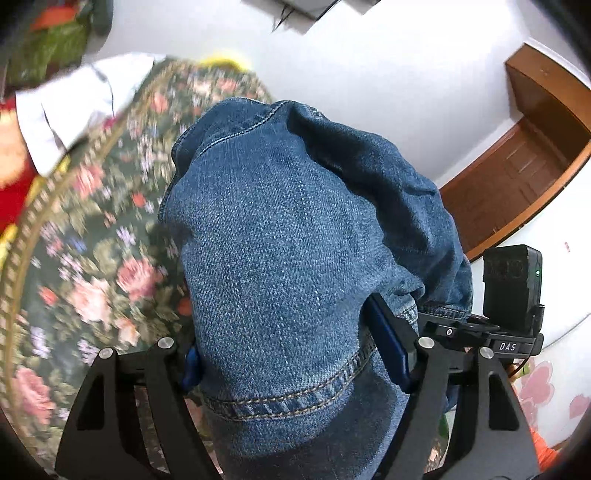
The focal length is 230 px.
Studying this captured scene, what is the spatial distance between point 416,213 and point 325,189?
2.47 inches

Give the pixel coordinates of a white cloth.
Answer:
[74, 107]

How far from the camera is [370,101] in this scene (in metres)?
1.295

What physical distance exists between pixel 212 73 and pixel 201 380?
2.243ft

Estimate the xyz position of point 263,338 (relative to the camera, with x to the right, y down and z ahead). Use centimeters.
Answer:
(-1.2, 3.7, 7.7)

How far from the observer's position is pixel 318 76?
1126 mm

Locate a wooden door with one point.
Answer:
(517,174)

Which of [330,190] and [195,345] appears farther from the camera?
[330,190]

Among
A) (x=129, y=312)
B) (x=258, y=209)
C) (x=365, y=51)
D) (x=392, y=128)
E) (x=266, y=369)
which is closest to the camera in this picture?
(x=266, y=369)

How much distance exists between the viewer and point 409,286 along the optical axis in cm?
12.3

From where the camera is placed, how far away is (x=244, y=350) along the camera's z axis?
75 millimetres

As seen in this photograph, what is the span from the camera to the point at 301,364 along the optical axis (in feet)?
0.254

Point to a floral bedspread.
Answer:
[96, 266]

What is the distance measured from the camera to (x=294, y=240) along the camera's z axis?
9.3 centimetres

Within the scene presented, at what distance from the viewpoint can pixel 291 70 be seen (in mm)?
1080

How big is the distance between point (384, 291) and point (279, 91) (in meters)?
1.434

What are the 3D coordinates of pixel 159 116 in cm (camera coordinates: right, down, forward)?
(-27.2, -23.9, 33.9)

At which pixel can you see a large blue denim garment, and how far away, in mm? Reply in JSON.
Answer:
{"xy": [281, 229], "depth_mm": 94}

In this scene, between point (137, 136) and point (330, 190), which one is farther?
point (137, 136)

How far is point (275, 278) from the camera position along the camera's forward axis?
3.35 inches

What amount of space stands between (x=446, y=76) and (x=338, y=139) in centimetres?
181.6
